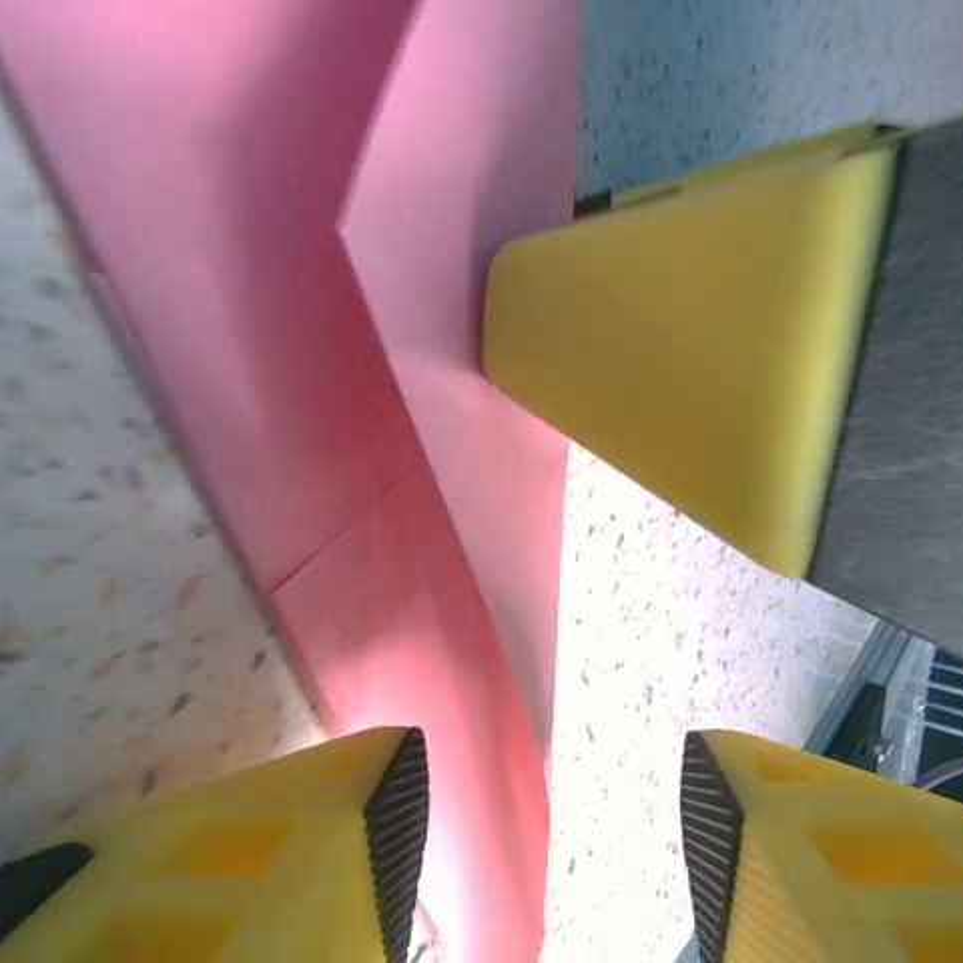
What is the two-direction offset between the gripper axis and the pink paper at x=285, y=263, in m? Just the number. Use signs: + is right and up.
[-0.030, 0.055]
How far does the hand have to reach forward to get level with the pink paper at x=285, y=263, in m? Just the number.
0.019
